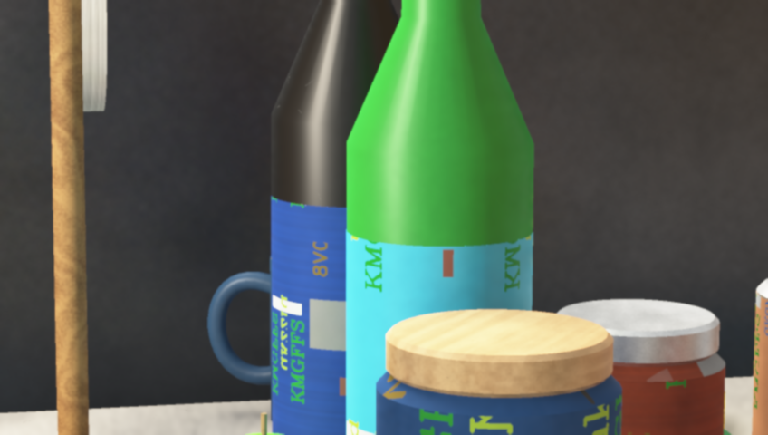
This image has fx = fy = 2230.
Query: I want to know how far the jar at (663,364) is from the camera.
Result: roughly 0.910 metres
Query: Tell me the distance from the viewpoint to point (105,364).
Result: roughly 1.349 metres
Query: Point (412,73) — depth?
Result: roughly 0.877 metres
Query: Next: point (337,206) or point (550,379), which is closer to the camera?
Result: point (550,379)
